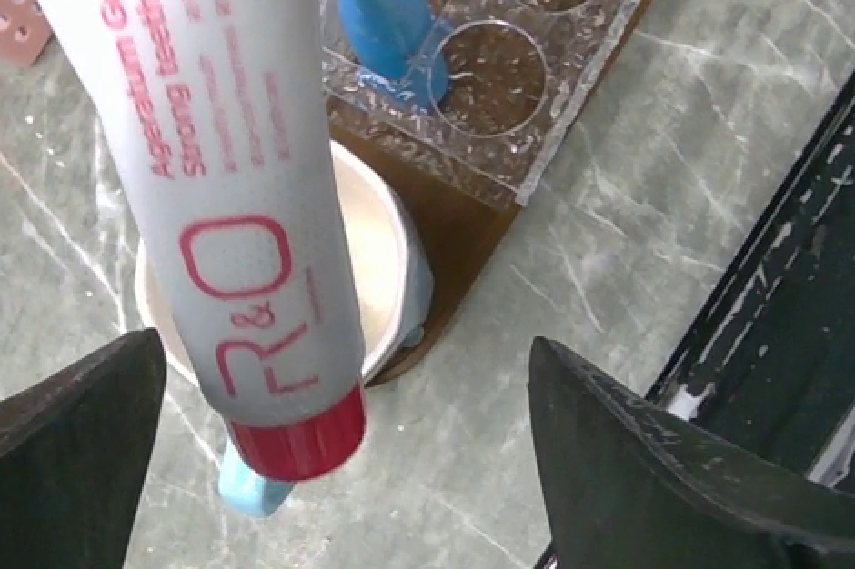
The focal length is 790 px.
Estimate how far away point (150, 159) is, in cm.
10.1
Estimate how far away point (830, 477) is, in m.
0.32
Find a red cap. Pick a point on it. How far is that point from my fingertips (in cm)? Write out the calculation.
Where the fingertips would meet: pixel (344, 353), depth ≈ 14.9 cm
Red cap: pixel (295, 451), depth ≈ 13.5 cm
Forward = object depth − fingertip depth = 13.5 − 14.9 = -1.4 cm
Right of the fingertips ≈ -0.8 cm
Down from the fingertips ≈ 1.5 cm
Straight-line distance = √(forward² + right² + down²) = √((-1.4)² + (-0.8)² + 1.5²) = 2.2 cm
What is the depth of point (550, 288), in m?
0.35
